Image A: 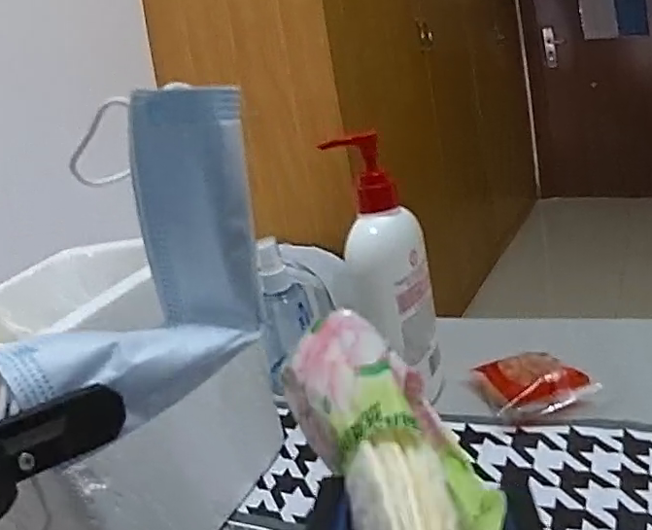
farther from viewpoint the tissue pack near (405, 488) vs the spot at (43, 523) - the spot at (43, 523)
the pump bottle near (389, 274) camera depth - 37.7 centimetres
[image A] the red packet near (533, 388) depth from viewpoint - 36.6 centimetres
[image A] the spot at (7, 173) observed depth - 127.0 centimetres
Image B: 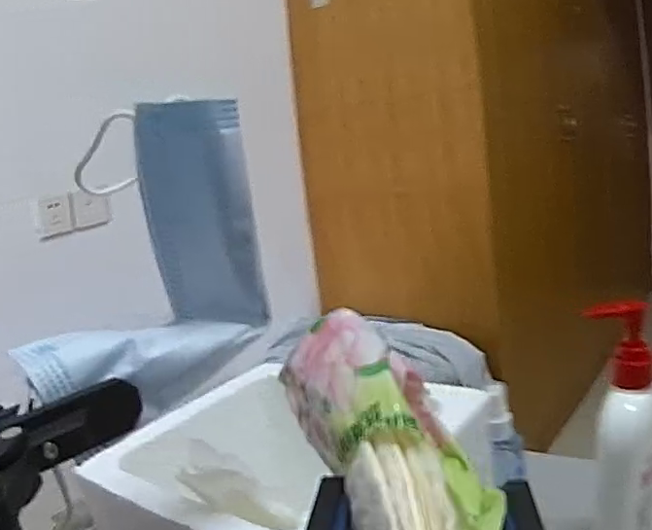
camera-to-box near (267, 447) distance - 40.4 centimetres
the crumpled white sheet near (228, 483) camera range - 24.7 centimetres
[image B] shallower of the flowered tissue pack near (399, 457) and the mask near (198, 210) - the flowered tissue pack
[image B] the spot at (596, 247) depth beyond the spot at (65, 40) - 107.8 centimetres
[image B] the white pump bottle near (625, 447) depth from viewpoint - 31.2 centimetres
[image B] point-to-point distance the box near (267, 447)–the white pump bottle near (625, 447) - 24.0 centimetres
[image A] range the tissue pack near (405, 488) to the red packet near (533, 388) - 30.3 centimetres
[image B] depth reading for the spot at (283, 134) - 169.9 centimetres
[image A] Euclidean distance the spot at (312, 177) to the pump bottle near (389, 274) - 122.0 centimetres
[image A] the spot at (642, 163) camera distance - 333.3 centimetres
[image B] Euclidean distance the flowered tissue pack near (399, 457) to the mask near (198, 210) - 13.7 centimetres
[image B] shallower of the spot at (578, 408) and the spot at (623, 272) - the spot at (578, 408)
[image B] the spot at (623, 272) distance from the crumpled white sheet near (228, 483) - 288.3 centimetres
